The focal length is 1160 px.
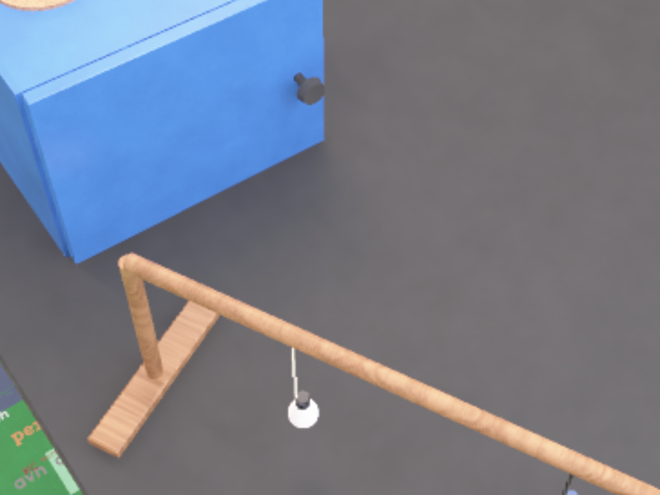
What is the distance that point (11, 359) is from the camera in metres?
1.033

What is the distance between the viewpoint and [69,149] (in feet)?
3.222

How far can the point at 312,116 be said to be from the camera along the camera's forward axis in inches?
45.18

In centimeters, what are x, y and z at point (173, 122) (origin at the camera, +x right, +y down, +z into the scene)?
(-13.9, -11.1, 103.4)

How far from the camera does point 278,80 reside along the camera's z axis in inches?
42.46

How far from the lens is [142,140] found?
3.368ft

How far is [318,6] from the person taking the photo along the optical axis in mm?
1039

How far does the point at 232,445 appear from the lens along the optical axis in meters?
0.981

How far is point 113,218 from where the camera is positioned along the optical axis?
1077mm

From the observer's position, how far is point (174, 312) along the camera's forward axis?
1062 millimetres
